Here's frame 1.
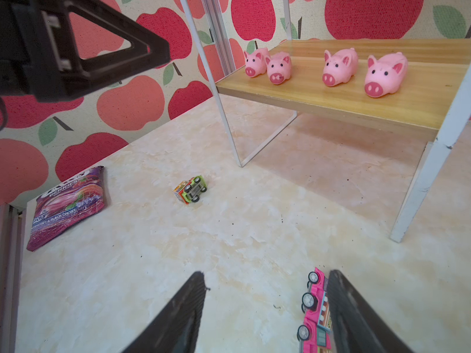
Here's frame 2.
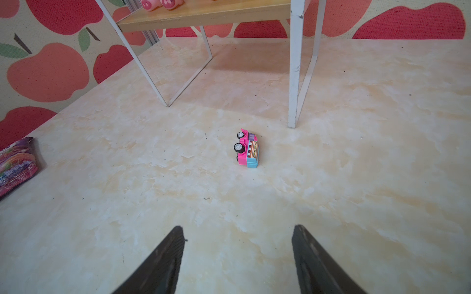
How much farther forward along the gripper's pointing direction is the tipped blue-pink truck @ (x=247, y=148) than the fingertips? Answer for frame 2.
Along the gripper's pointing direction, the tipped blue-pink truck @ (x=247, y=148) lies ahead of the fingertips by 14.2cm.
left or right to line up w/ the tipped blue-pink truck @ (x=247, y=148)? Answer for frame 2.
To bring the tool in line with the tipped blue-pink truck @ (x=247, y=148), nudge it right.
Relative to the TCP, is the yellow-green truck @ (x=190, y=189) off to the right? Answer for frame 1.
Nope
